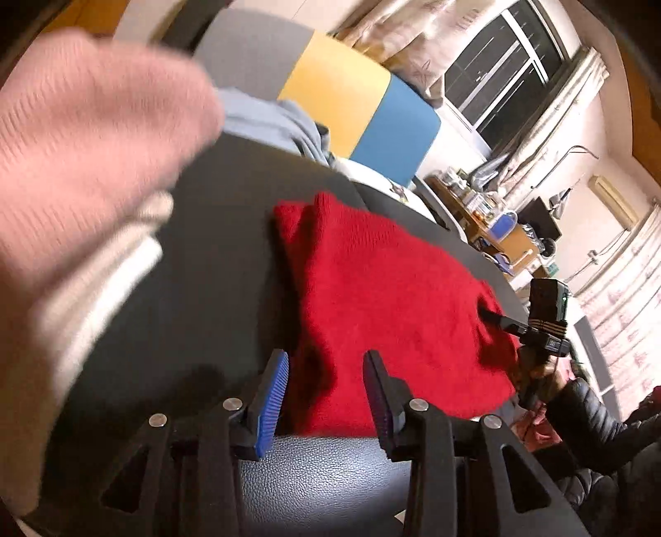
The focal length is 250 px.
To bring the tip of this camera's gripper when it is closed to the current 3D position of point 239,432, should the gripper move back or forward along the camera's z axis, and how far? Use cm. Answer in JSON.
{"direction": "back", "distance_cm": 6.4}

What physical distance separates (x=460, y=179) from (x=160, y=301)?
180.5cm

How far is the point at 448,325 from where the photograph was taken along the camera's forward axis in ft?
0.885

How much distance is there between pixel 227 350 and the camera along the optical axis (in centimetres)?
15.4

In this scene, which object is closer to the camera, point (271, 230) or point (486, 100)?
point (271, 230)

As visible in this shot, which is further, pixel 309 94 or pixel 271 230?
pixel 309 94

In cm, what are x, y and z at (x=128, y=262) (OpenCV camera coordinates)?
(-14.0, -1.7, 14.0)

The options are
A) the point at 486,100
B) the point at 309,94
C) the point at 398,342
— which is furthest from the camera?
the point at 486,100

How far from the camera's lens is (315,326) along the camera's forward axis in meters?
0.176

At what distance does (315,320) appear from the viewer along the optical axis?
0.590ft

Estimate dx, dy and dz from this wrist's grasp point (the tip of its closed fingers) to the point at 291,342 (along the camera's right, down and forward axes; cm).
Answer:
(-2.5, 0.7, 5.4)

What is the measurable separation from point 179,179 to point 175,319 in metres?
0.175

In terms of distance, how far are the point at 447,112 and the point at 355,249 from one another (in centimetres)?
158.0

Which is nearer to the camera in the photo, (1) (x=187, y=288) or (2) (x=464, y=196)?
(1) (x=187, y=288)

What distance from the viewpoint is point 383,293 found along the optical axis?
0.241 m

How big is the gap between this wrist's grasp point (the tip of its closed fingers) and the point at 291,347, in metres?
0.059

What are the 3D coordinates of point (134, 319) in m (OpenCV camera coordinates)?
(-0.122, 0.021, 0.128)

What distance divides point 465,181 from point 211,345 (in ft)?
5.741

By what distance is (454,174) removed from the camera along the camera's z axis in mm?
1404

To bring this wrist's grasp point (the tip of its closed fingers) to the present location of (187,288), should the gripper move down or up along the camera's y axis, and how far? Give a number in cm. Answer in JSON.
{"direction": "up", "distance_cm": 3.3}

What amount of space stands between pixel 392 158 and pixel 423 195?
0.235 metres

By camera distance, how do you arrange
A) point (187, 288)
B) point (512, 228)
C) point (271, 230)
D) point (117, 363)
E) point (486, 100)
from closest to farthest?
point (117, 363)
point (187, 288)
point (271, 230)
point (486, 100)
point (512, 228)

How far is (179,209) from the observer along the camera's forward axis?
20.4 centimetres

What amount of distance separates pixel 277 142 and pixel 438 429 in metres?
0.741

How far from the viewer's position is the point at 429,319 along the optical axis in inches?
10.09

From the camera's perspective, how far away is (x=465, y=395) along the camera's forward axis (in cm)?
23.0

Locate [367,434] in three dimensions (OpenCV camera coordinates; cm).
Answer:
(3.0, 10.8, 16.0)
